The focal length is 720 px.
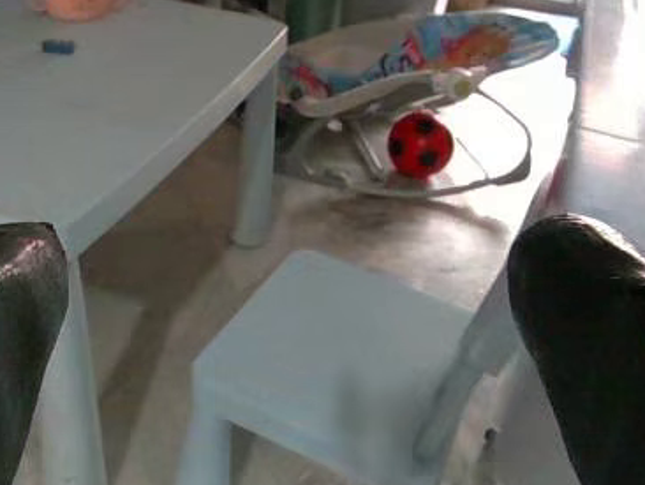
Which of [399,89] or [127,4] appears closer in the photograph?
[127,4]

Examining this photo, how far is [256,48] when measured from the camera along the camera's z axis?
3.578 feet

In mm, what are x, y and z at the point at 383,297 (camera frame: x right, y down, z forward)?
(73, 67, 907)

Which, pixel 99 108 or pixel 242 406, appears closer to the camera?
pixel 242 406

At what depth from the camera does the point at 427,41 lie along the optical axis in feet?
5.38

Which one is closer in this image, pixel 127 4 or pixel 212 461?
pixel 212 461

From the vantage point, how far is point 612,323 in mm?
80

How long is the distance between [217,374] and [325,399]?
0.382ft

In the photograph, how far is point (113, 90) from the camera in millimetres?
912

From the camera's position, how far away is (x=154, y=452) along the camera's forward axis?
97.7 centimetres

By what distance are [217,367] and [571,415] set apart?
0.71m

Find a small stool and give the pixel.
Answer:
(332, 365)

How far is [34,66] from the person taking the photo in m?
0.94

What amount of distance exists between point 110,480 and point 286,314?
1.123ft

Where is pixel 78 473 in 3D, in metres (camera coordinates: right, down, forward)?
(-0.299, 0.283, 0.859)

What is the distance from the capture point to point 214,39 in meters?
1.09

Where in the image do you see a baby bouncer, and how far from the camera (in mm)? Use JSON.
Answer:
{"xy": [418, 83], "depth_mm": 1471}

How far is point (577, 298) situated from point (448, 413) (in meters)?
0.63

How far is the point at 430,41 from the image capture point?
1.64m
